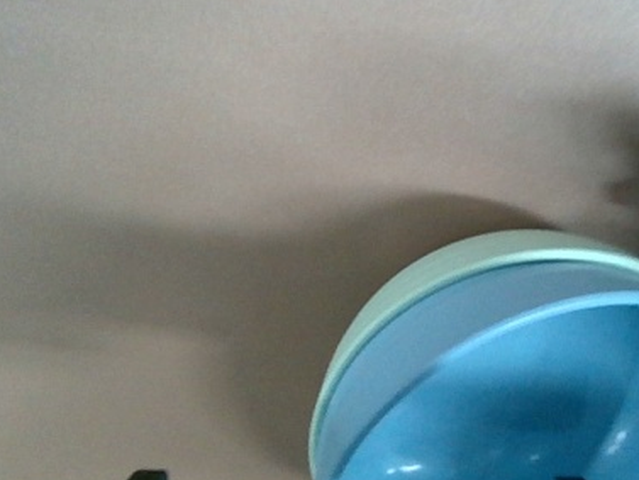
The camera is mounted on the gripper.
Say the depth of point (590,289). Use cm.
15.1

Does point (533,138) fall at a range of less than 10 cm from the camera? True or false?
false

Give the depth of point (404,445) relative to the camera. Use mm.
232

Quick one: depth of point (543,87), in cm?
20.2

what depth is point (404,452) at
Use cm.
23.2

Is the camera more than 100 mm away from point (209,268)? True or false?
true

